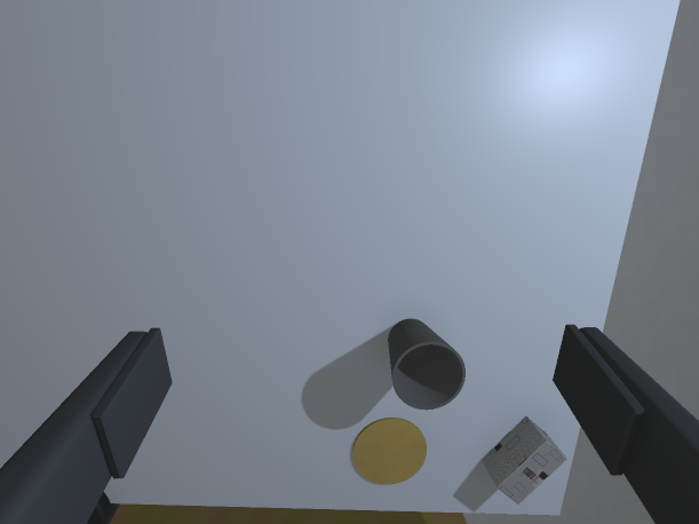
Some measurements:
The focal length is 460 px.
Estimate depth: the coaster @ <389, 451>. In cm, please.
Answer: Roughly 55.7 centimeters.
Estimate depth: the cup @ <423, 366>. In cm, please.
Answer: Roughly 50.9 centimeters.
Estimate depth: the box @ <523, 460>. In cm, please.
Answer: Roughly 52.1 centimeters.
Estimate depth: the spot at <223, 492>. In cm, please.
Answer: Roughly 55.7 centimeters.
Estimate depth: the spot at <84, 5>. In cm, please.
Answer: Roughly 42.7 centimeters.
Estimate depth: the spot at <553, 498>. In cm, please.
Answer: Roughly 59.6 centimeters.
